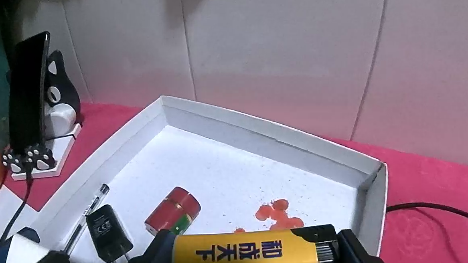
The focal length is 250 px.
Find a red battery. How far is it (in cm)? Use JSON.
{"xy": [172, 211], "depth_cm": 17.7}
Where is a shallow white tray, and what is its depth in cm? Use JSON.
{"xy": [269, 134], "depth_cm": 23.6}
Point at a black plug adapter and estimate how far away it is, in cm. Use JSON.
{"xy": [108, 229], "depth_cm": 16.8}
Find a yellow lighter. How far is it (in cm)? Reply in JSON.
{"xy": [246, 255], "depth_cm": 10.3}
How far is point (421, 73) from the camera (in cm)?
19.9
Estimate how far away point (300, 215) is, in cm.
20.7
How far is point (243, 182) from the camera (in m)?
0.232
